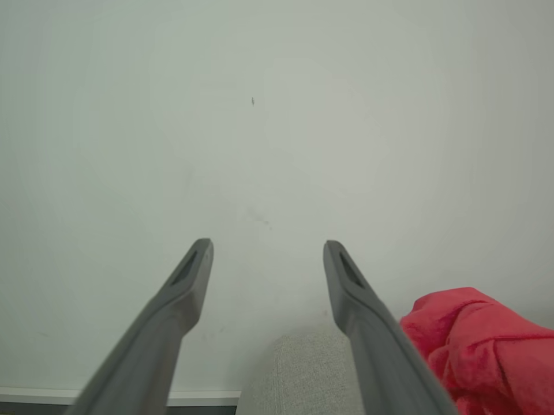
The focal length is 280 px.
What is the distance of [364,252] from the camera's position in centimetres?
45.8

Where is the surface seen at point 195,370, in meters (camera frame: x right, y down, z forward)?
(-0.151, 0.301, 0.495)

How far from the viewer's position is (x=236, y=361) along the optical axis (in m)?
0.498

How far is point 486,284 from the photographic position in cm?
50.3

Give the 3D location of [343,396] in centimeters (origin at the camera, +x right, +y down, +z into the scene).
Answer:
(5.9, 16.9, 24.0)

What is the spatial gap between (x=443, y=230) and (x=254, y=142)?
335mm

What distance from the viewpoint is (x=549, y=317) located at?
547 mm

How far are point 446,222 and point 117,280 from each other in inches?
20.83

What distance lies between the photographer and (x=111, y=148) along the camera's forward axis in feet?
1.214

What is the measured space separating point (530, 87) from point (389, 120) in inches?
8.40

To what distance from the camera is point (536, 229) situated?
47.8cm

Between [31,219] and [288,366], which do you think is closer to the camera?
[288,366]

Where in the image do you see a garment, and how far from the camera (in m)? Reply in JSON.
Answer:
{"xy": [509, 358], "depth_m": 0.158}

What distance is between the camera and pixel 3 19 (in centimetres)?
31.5

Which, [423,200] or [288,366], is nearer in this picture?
[288,366]

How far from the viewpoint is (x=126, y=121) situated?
14.28 inches

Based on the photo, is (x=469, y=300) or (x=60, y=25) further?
(x=60, y=25)

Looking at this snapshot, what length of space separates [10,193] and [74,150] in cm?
11.3
